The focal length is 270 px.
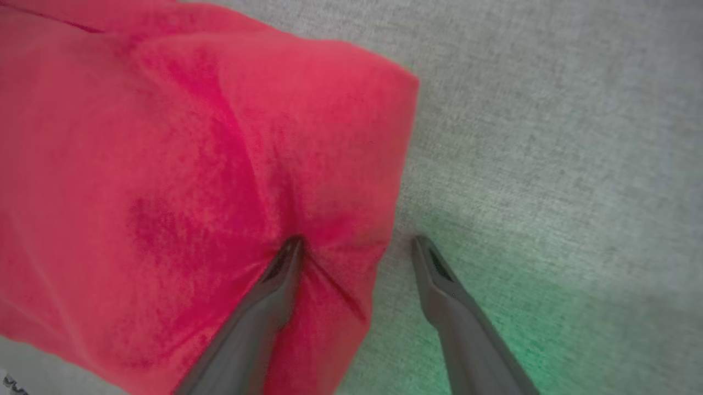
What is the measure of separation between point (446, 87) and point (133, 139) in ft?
0.39

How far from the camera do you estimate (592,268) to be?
83 mm

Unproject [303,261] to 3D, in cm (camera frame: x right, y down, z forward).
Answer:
(-1.6, 2.4, 9.7)

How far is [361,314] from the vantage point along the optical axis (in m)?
0.10

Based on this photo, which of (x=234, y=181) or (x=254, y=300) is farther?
(x=234, y=181)

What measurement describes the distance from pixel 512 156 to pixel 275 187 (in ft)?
0.27

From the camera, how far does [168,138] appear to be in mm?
105

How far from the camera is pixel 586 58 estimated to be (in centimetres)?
8.8

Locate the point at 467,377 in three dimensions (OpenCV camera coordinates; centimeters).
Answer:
(2.6, 4.0, 5.8)

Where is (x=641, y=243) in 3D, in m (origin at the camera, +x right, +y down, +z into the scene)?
(0.092, 0.015, 0.081)

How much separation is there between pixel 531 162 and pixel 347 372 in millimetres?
97

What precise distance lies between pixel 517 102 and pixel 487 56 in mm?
19

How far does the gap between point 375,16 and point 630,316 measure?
0.13 meters

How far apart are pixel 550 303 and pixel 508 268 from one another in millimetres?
17

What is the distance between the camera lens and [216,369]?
57 millimetres

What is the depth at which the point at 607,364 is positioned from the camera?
0.08 m

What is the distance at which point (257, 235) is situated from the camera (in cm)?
10.1

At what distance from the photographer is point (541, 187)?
0.285 feet

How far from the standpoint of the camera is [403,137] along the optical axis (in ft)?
0.30
